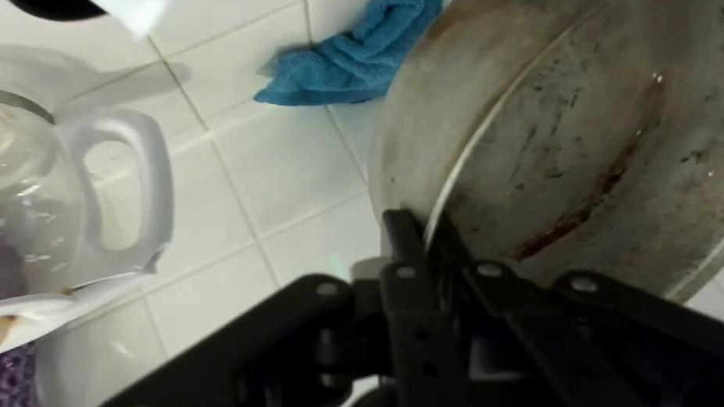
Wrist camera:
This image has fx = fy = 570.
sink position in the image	not in this picture
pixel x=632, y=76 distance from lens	0.214 m
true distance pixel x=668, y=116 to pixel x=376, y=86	0.300 m
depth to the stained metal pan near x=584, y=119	0.221 m
